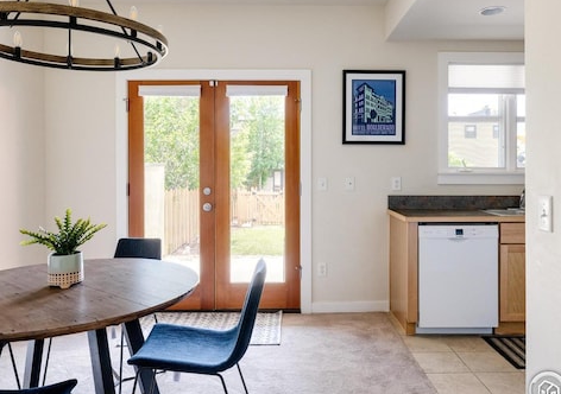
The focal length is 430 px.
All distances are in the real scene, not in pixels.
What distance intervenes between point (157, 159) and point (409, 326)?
7.83 feet

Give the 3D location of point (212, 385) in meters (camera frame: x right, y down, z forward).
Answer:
(-0.39, 1.07, 2.52)

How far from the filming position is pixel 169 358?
1.87 meters

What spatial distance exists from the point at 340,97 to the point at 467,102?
110 cm

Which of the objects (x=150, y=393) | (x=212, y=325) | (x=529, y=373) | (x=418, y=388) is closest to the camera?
(x=529, y=373)

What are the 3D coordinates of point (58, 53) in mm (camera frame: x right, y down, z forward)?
(-1839, -1193, 3587)

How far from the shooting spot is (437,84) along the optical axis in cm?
354

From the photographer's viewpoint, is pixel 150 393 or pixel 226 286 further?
pixel 226 286

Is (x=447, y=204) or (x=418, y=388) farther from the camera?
(x=447, y=204)

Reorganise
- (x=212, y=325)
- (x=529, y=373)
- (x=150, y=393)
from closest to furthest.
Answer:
(x=529, y=373) → (x=150, y=393) → (x=212, y=325)

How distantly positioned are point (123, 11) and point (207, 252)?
83.4 inches

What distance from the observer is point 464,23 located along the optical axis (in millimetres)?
3111

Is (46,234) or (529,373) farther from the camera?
(46,234)

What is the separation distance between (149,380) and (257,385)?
0.63 metres

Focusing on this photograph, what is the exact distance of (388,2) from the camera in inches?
134

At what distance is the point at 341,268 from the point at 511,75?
7.20 ft

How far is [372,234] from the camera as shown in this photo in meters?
3.63

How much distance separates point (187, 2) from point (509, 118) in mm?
2855

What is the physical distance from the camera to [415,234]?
3052mm

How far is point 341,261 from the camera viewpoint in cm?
365

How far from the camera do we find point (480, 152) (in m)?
3.62

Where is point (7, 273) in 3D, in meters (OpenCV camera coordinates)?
(-1.37, 0.38, 2.23)

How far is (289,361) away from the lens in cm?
278
